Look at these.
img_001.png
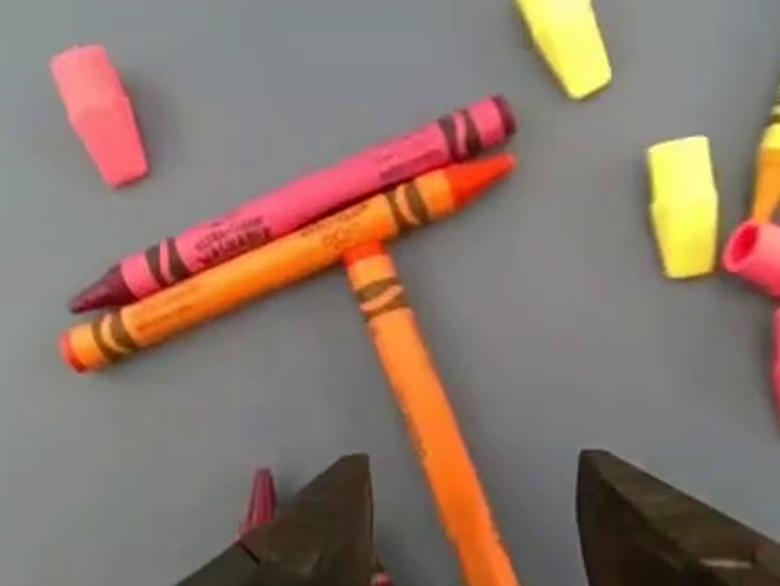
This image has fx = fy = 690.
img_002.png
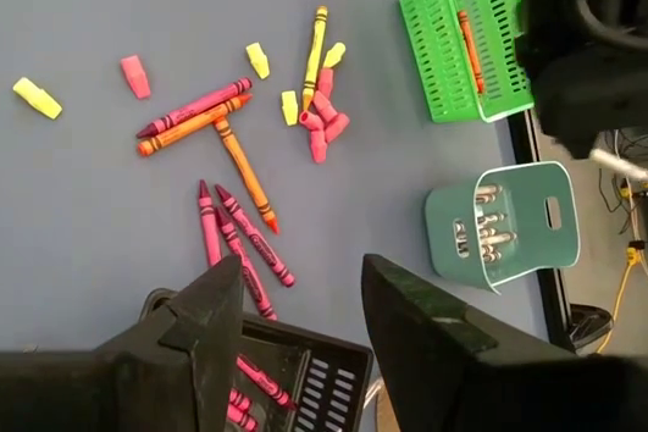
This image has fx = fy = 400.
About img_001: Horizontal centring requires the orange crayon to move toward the right.
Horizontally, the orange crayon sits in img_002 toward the left.
